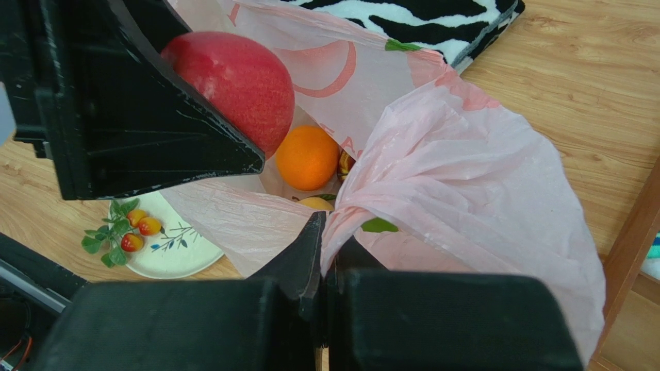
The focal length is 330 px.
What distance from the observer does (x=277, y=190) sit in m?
0.399

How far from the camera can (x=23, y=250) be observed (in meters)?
0.479

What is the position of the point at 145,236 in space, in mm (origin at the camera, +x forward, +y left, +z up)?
(435, 238, -69)

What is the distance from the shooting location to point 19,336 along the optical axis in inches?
16.14

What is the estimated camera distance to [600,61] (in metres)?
0.417

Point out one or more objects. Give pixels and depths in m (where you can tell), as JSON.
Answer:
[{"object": "orange", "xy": [307, 156], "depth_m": 0.364}, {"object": "pink plastic bag", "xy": [480, 178]}]

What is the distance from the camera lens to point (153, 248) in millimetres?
429

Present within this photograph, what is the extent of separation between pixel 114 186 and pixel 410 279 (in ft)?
0.465

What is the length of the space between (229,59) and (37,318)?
48.8 cm

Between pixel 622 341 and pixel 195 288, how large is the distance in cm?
43.1

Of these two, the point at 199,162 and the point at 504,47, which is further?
the point at 504,47

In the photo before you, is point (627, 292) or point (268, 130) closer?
point (268, 130)

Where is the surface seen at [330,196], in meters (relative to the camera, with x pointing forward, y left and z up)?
(0.392, -0.005, -0.014)

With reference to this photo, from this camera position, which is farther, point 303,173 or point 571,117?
point 571,117

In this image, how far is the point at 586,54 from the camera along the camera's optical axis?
424 millimetres

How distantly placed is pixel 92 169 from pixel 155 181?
25 mm

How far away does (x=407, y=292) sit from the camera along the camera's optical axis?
0.033 m

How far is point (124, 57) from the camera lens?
115 mm
